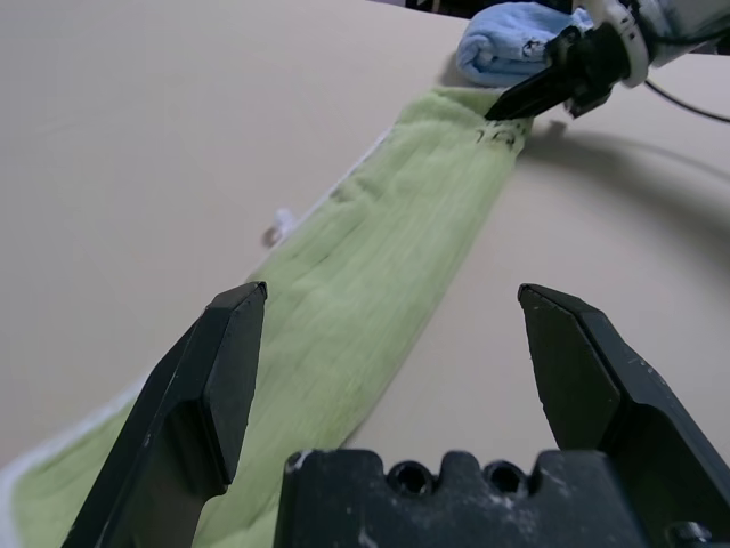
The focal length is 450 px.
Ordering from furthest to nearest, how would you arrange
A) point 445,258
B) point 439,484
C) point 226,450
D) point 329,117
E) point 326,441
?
point 329,117 > point 445,258 > point 326,441 > point 226,450 > point 439,484

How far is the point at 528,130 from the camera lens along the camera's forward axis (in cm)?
39.4

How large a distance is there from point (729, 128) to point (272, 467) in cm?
50.7

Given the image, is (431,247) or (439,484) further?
(431,247)

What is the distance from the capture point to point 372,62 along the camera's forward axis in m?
0.547

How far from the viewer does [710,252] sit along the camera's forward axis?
30.4cm

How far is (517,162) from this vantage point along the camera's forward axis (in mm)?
382

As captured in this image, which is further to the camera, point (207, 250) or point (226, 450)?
point (207, 250)

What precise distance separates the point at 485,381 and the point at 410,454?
56 millimetres

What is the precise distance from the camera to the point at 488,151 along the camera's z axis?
0.366 metres

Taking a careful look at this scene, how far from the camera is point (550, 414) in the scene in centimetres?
10.7

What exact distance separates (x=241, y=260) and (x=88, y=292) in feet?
0.305

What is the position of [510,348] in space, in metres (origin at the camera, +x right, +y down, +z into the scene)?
(0.080, 0.039, 0.246)

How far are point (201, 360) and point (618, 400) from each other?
7.7cm

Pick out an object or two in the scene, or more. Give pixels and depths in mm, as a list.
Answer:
- cloth (376,284): 269 mm

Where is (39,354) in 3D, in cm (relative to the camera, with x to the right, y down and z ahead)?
(-17.6, 4.2, 24.2)

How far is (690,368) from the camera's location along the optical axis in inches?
9.38

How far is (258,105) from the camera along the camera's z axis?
0.458m
